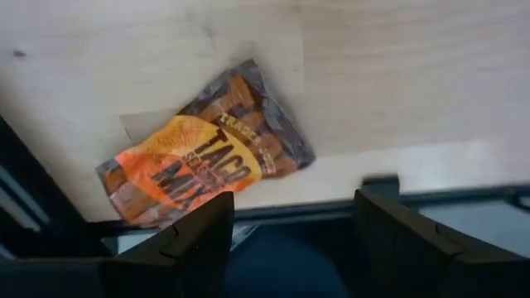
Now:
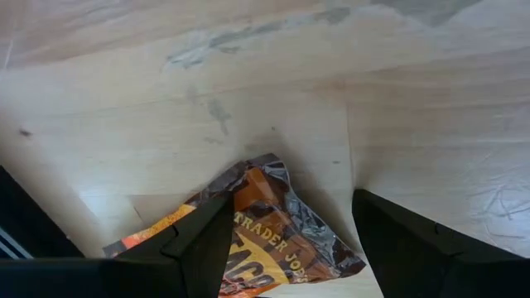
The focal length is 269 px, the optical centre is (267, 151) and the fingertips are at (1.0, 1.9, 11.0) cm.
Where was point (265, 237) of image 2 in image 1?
[244, 133]
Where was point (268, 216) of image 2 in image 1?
[247, 116]
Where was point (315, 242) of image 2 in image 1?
[282, 137]
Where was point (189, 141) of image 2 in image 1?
[182, 57]
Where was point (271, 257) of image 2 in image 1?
[249, 150]
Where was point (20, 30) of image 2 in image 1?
out of view
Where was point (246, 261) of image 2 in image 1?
[229, 154]
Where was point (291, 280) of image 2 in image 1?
[263, 171]
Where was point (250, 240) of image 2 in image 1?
[233, 136]
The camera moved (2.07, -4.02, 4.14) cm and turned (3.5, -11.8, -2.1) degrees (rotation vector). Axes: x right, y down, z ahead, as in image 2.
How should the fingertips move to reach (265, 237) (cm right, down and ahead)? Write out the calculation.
Same point in image 1: (244, 133)
Lens distortion: small
Without the rotation = (244, 133) rotated by (-3.5, 11.8, 2.1) degrees = (300, 150)
Shift in y = 150 - 237 = -87 px
Pixels from centre = 150 - 151 = -1 px
Depth = (focal length * move down - pixels from centre * move ahead) / shift = (269 * (-4.02) - (-1) * 4.14) / (-87) = (-1081.38 - (-4.14)) / (-87) = -1077.24 / (-87) = 12.4 cm
Right of the camera = (x - centre x) * depth / focal length = (265 - 267) * 12.4 / 269 = -0.1 cm
Down from the camera = (y - centre y) * depth / focal length = (237 - 151) * 12.4 / 269 = 4.0 cm
From the fingertips = (right, down, depth) - fingertips = (-0.1, 4.0, 12.4) - (1.0, 1.9, 11.0) = (-1.1, 2.1, 1.4) cm
Is that point where the fingertips would close? no
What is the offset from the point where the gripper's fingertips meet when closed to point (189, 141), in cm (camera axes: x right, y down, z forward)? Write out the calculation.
Same point in image 1: (182, 57)
Lens distortion: small
Without the rotation = (182, 57) rotated by (-3.5, 11.8, 2.1) degrees = (244, 77)
Shift in y = 77 - 141 = -64 px
Pixels from centre = 77 - 151 = -74 px
Depth = (focal length * move down - pixels from centre * move ahead) / shift = (269 * (-4.02) - (-74) * 4.14) / (-64) = (-1081.38 - (-306.36)) / (-64) = -775.02 / (-64) = 12.1 cm
Right of the camera = (x - centre x) * depth / focal length = (189 - 267) * 12.1 / 269 = -3.5 cm
Down from the camera = (y - centre y) * depth / focal length = (141 - 151) * 12.1 / 269 = -0.4 cm
From the fingertips = (right, down, depth) - fingertips = (-3.5, -0.4, 12.1) - (1.0, 1.9, 11.0) = (-4.5, -2.3, 1.1) cm
Is that point where the fingertips would close? no
